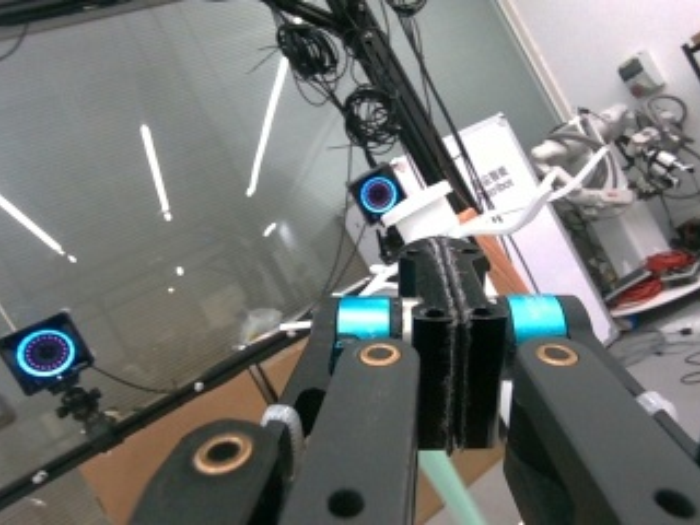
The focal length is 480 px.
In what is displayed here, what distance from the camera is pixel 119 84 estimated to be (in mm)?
2798

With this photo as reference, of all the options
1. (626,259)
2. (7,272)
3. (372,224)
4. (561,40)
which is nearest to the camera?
(372,224)

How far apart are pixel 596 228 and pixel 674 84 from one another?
1.026 metres

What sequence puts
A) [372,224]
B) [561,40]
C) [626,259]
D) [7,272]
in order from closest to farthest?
[372,224] → [7,272] → [626,259] → [561,40]

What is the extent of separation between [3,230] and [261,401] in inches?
66.27

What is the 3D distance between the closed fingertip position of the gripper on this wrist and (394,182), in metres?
1.184

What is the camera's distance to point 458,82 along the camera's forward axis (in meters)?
3.319

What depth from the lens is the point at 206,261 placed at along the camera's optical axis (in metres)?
2.800

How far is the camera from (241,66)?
303.5 cm

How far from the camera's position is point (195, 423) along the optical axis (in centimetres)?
180.9

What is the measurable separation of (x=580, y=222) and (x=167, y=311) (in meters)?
2.474

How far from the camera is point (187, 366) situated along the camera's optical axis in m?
2.673

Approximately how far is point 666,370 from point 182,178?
8.819 feet

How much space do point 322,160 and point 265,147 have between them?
1.188 feet

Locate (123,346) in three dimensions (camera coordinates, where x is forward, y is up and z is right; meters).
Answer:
(2.603, -0.444, -1.184)

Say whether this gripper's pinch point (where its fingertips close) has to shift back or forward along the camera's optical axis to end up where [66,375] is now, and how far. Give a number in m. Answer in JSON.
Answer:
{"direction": "forward", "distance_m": 0.912}

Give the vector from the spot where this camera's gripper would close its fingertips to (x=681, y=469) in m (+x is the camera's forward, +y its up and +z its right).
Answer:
(-0.066, -0.015, 0.015)

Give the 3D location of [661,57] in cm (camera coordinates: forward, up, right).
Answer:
(278.7, 128.0, 194.6)

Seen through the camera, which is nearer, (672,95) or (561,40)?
(672,95)

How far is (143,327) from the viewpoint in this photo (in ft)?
8.682

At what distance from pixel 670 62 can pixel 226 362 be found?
10.282 ft

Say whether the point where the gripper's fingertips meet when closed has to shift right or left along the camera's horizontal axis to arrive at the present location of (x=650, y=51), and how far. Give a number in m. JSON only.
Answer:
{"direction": "right", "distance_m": 1.887}

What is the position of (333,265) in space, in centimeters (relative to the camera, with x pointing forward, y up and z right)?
(301.0, -2.0, -9.5)

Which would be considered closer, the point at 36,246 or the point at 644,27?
the point at 36,246

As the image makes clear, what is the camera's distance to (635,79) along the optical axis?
295.2cm

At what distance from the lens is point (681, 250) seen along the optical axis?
2566 millimetres

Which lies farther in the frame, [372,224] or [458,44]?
[458,44]
